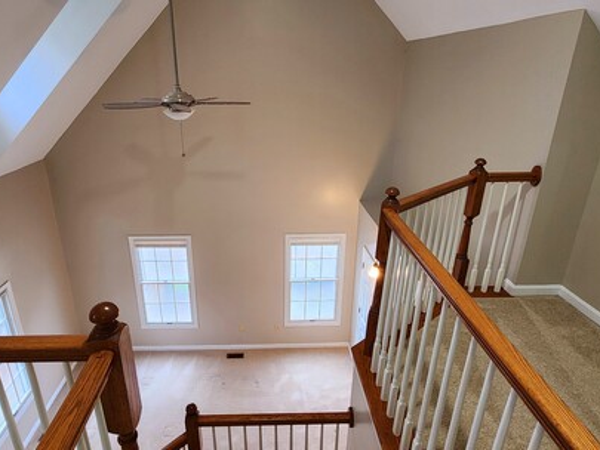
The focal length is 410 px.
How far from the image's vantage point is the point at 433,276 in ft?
5.23

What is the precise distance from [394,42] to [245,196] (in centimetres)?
275

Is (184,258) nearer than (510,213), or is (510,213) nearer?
(510,213)

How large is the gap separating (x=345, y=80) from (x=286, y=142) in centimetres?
108

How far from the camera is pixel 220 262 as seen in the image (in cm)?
607

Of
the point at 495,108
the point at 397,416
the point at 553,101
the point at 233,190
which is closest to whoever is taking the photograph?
the point at 397,416

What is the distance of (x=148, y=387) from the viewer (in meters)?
5.69

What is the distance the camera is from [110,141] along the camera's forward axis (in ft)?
17.1

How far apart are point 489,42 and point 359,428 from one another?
314 centimetres

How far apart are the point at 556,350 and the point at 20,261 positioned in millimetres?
5365

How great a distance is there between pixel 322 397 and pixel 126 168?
4.12 m

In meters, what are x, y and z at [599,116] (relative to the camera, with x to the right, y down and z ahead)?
(1.95, -0.72, 2.85)

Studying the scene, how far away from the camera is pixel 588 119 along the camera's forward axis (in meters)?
2.84

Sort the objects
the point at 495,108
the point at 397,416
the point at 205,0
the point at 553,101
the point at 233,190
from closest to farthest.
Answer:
the point at 397,416 < the point at 553,101 < the point at 495,108 < the point at 205,0 < the point at 233,190

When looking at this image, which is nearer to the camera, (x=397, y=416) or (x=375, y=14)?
(x=397, y=416)

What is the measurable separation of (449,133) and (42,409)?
4.04m

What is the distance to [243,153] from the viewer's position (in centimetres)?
547

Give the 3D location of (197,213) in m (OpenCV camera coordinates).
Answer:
(-1.48, -0.16, 5.76)

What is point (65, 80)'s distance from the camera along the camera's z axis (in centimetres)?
368

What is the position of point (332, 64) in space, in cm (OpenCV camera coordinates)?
(39, -202, 519)

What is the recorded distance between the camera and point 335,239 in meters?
6.13

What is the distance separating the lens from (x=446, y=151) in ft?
14.1

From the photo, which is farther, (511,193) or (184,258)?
(184,258)
